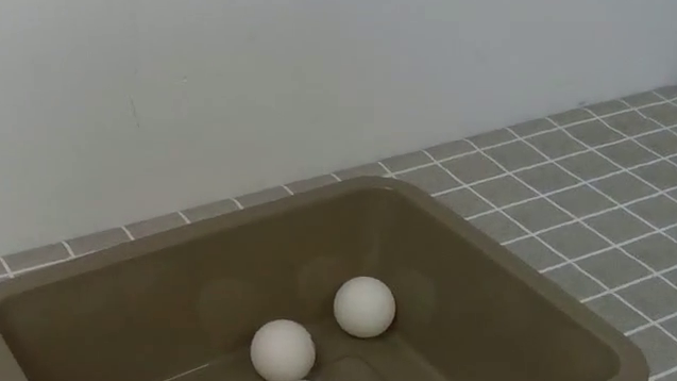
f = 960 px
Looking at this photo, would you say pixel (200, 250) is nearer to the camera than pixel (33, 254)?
Yep
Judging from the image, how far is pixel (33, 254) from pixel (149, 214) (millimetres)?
Around 96 millimeters
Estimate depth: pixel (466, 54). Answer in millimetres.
Around 849 millimeters
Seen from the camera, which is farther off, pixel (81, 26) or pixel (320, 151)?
Pixel (320, 151)
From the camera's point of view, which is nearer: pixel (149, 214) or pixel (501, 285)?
Pixel (501, 285)
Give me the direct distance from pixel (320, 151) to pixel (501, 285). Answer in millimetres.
Around 274 millimeters
